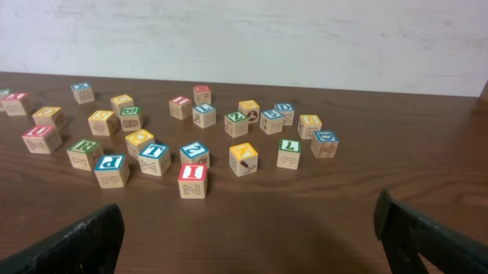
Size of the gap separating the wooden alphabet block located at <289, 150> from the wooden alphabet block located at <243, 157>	1.2 inches
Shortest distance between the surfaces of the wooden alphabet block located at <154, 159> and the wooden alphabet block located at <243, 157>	3.1 inches
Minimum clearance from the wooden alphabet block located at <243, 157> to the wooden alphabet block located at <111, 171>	5.1 inches
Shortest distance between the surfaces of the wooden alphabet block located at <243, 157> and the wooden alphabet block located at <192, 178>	1.6 inches
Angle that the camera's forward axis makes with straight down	56 deg
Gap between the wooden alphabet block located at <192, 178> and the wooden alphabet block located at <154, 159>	1.4 inches
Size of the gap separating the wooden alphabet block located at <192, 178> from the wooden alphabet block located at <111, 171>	2.8 inches
